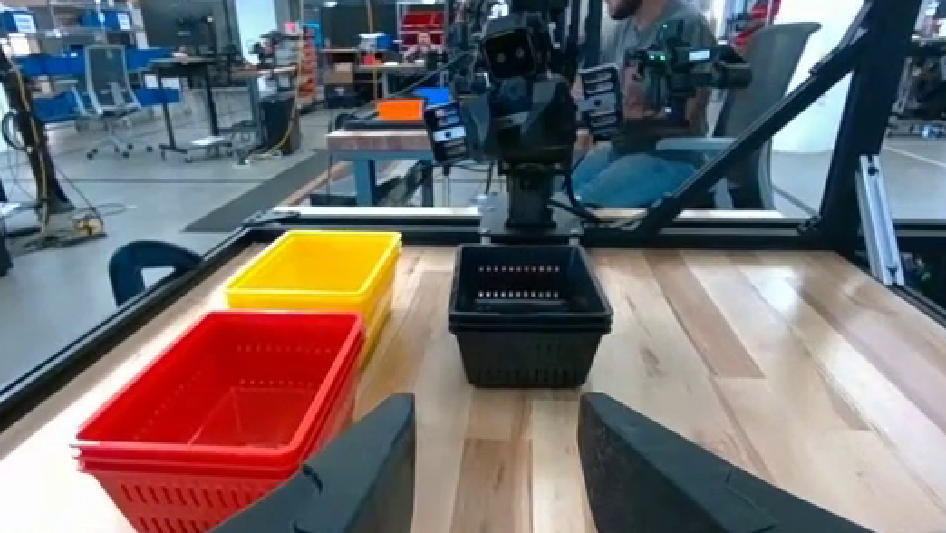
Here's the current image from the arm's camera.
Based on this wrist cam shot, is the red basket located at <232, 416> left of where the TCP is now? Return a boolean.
True
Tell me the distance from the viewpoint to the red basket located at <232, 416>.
That's 39.2 centimetres.
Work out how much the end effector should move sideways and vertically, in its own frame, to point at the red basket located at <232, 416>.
Move 15.8 centimetres left and 13.9 centimetres down.
